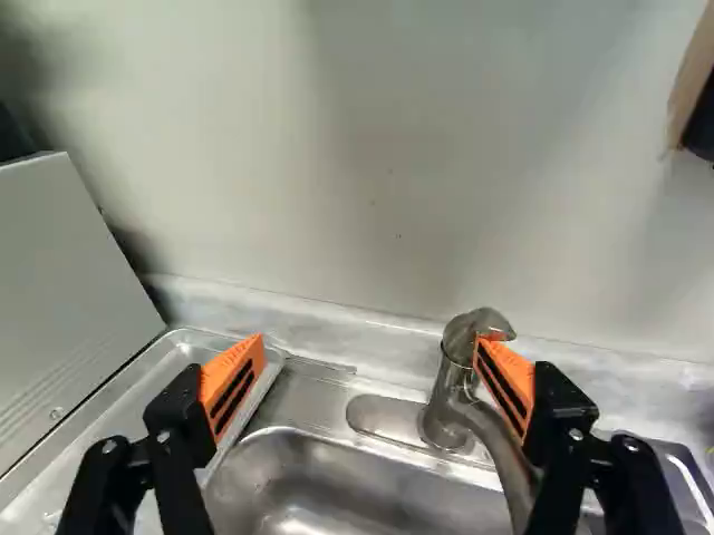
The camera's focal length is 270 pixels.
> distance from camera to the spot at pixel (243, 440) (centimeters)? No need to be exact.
approximately 34 centimeters
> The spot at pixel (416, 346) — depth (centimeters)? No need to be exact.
approximately 39 centimeters
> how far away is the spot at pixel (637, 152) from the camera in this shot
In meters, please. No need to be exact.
approximately 0.22 meters
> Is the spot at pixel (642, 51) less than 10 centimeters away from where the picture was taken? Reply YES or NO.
NO
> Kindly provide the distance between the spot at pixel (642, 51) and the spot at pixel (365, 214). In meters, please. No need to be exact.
approximately 0.27 meters
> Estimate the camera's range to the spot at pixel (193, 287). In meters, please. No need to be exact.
approximately 0.46 meters
